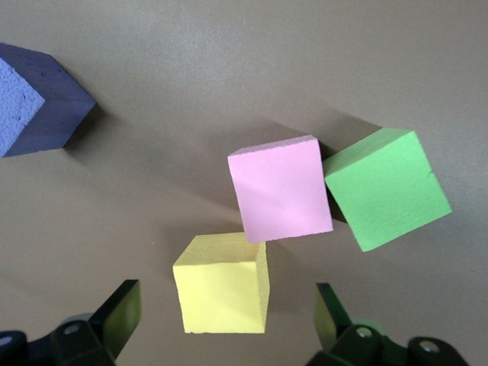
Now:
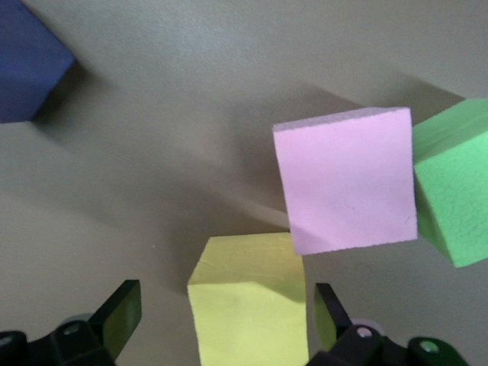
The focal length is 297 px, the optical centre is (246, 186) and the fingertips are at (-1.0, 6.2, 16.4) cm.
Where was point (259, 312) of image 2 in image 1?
[225, 287]
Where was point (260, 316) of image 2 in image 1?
[226, 290]
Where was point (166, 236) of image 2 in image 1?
[162, 235]
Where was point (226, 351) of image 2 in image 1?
[203, 319]
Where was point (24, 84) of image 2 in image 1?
[58, 122]
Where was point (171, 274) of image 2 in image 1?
[165, 264]
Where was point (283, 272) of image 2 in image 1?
[242, 257]
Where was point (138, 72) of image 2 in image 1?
[141, 111]
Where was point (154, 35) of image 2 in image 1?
[152, 85]
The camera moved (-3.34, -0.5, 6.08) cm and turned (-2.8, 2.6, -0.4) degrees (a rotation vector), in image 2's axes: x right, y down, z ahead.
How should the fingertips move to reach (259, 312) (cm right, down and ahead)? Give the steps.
In image 1: (225, 287)
Lens distortion: small
Corrected for the turn = (225, 287) rotated by (2.8, -2.6, 0.4) degrees = (211, 271)
Disparity in x = 211 − 259 = -48 px
Pixels from centre = 211 − 246 = -35 px
Depth = (focal length × move right − pixels from centre × move ahead) ÷ disparity = (297 × (-3.34) − (-35) × 6.08) ÷ (-48) = (-991.98 − (-212.8)) ÷ (-48) = -779.18 ÷ (-48) = 16.2 cm
Right of the camera = (x − centre x) × depth ÷ focal length = (259 − 246) × 16.2 ÷ 297 = 0.7 cm
Down from the camera = (y − centre y) × depth ÷ focal length = (312 − 186) × 16.2 ÷ 297 = 6.9 cm
From the fingertips = (right, down, depth) − fingertips = (0.7, 6.9, 16.2) − (-1.0, 6.2, 16.4) = (1.7, 0.7, -0.2) cm
Between the fingers? yes
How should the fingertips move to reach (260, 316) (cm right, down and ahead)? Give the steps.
In image 1: (226, 290)
Lens distortion: small
Corrected for the turn = (226, 290) rotated by (2.8, -2.6, 0.4) degrees = (212, 274)
Disparity in x = 212 − 260 = -48 px
Pixels from centre = 212 − 246 = -34 px
Depth = (focal length × move right − pixels from centre × move ahead) ÷ disparity = (297 × (-3.34) − (-34) × 6.08) ÷ (-48) = (-991.98 − (-206.72)) ÷ (-48) = -785.26 ÷ (-48) = 16.4 cm
Right of the camera = (x − centre x) × depth ÷ focal length = (260 − 246) × 16.4 ÷ 297 = 0.8 cm
Down from the camera = (y − centre y) × depth ÷ focal length = (316 − 186) × 16.4 ÷ 297 = 7.2 cm
From the fingertips = (right, down, depth) − fingertips = (0.8, 7.2, 16.4) − (-1.0, 6.2, 16.4) = (1.8, 1.0, 0.0) cm
Between the fingers? maybe
